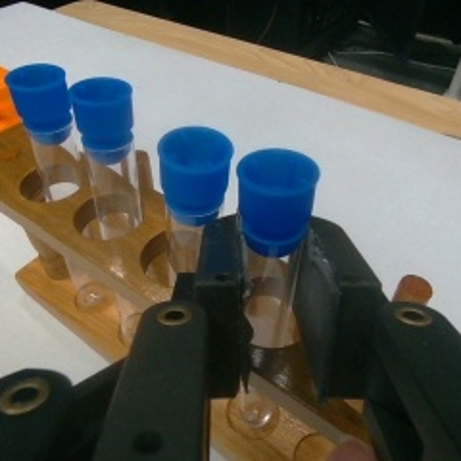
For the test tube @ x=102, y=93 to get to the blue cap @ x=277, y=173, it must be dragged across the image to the right.
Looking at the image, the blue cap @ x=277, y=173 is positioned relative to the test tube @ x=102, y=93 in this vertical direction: down.
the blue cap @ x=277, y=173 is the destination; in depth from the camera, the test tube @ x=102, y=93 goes closer
